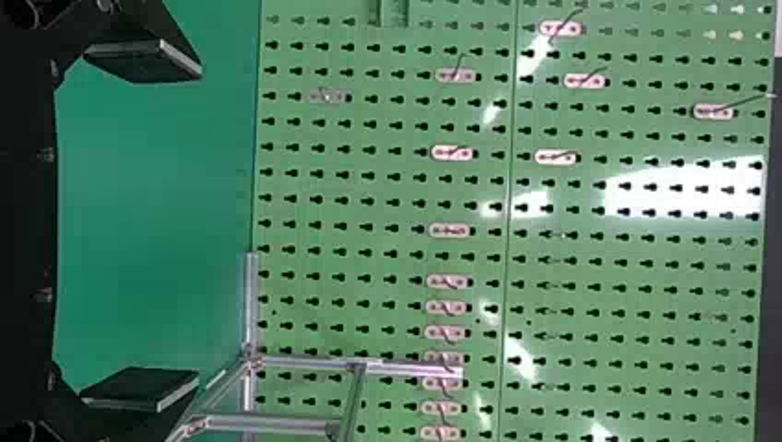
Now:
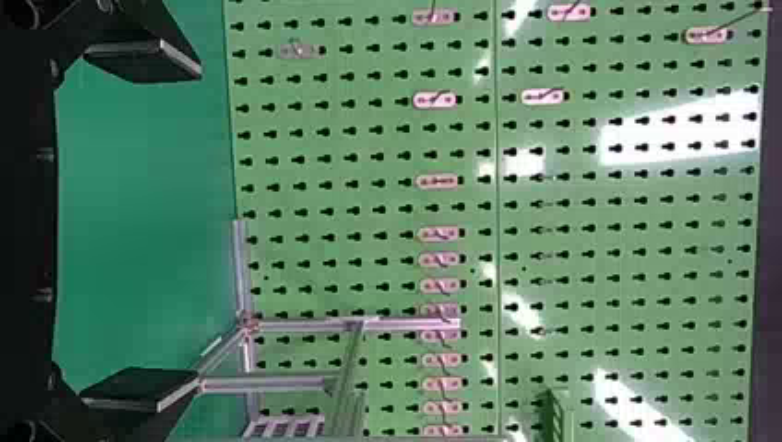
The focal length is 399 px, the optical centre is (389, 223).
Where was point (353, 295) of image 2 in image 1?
[358, 336]
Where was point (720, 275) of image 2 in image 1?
[723, 343]
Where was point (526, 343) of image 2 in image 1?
[527, 398]
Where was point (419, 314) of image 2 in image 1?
[422, 360]
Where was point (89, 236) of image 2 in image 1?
[120, 270]
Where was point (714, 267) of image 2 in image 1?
[718, 335]
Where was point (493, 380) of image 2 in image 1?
[491, 433]
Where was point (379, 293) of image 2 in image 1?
[384, 336]
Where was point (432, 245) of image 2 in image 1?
[440, 293]
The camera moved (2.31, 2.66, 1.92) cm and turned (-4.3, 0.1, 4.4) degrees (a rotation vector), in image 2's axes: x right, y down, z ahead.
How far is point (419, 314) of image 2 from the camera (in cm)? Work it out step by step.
In image 1: (422, 360)
Lens distortion: small
With the camera's turn undone = (422, 360) rotated by (4.3, -0.1, -4.4) degrees = (430, 325)
Parallax in x = 430 - 419 = 11 px
Pixels from centre = 430 - 389 = 41 px
Depth = (focal length * move right - pixels from centre * move ahead) / parallax = (399 * 2.31 - 41 * 1.92) / 11 = (921.69 - 78.72) / 11 = 842.97 / 11 = 76.6 cm
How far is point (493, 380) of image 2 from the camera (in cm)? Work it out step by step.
In image 1: (491, 433)
Lens distortion: small
With the camera's turn undone = (491, 433) rotated by (4.3, -0.1, -4.4) degrees = (501, 388)
Parallax in x = 501 - 493 = 8 px, too small to triangulate
Estimated depth ~ 78.5 cm
